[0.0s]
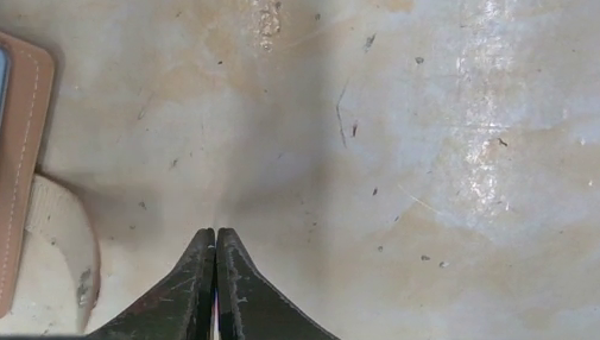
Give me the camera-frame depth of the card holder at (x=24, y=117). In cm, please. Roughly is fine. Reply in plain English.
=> It's 15 cm away.
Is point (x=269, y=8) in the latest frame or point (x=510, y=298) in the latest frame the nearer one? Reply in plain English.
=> Going with point (x=269, y=8) in the latest frame.
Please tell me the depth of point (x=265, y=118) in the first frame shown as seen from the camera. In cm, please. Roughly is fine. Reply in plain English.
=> Somewhere near 15 cm.
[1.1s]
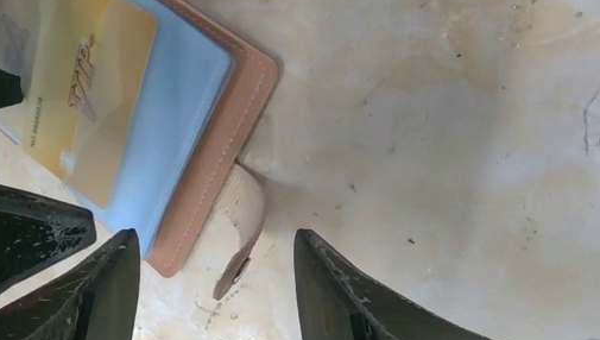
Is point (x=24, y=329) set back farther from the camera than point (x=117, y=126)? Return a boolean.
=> false
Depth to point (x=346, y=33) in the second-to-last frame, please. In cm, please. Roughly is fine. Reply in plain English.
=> It's 14 cm away.
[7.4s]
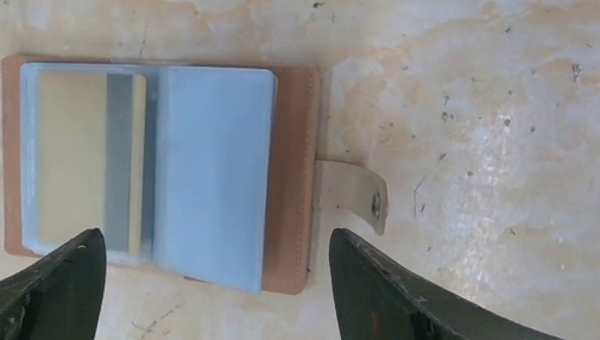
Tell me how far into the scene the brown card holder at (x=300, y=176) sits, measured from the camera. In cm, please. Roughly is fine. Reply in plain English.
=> It's roughly 23 cm from the lens.
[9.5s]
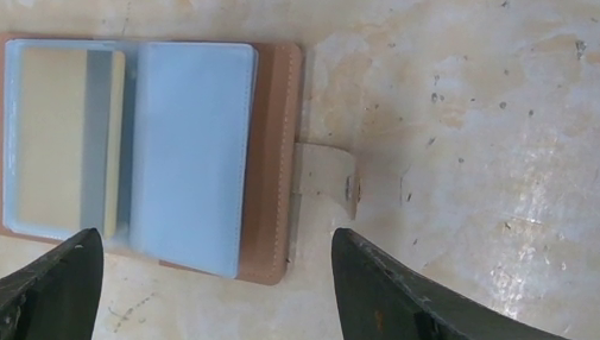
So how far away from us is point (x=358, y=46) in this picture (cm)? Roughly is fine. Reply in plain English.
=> 22 cm.
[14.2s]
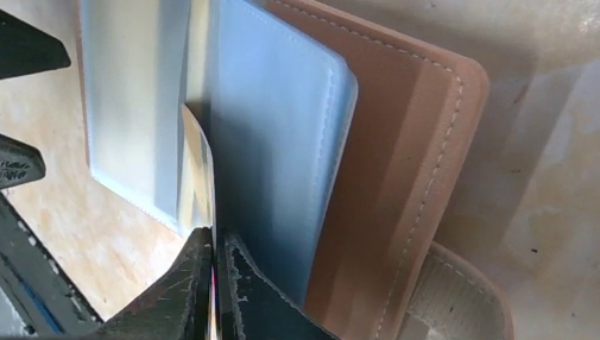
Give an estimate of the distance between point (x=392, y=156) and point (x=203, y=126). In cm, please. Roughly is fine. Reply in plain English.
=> ~6 cm
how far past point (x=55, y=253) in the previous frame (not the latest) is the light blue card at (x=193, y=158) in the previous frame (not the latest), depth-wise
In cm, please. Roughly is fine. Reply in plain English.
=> Estimated 10 cm.
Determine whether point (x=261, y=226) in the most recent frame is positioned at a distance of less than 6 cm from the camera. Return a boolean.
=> false
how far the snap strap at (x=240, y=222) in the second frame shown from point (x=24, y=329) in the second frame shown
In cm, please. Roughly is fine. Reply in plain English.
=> Roughly 13 cm in a straight line.
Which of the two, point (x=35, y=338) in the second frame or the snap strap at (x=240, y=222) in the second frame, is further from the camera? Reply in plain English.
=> That's the snap strap at (x=240, y=222) in the second frame.
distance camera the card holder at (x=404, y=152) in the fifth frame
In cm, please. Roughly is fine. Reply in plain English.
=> It's roughly 12 cm from the lens.
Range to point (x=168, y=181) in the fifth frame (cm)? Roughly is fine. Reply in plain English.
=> Maybe 18 cm.
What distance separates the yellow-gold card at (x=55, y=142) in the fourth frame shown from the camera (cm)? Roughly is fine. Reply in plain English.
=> 23 cm from the camera.
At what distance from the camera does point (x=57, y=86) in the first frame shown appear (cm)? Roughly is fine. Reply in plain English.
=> It's about 15 cm away.
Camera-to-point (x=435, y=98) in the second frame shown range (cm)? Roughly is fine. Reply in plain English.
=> Point (x=435, y=98) in the second frame shown sits about 16 cm away.
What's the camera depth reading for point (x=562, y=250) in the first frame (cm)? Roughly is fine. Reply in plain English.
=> Somewhere near 15 cm.
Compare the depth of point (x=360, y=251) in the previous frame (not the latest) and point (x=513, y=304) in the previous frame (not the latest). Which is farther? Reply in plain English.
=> point (x=513, y=304) in the previous frame (not the latest)
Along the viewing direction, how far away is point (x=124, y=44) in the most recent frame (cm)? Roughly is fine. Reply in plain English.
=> It's roughly 17 cm from the lens.
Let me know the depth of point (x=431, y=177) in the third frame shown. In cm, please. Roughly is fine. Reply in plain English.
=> Its depth is about 23 cm.
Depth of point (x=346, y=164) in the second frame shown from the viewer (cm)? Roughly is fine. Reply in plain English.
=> Depth: 17 cm.
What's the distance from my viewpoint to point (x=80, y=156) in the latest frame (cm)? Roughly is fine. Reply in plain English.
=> The camera is 25 cm from point (x=80, y=156) in the latest frame.
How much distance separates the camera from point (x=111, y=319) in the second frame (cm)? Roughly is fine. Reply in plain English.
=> The depth is 10 cm.
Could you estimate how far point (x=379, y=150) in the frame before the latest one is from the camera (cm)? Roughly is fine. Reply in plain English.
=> The depth is 22 cm.
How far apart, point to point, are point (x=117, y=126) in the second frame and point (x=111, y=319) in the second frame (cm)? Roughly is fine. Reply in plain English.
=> ~11 cm
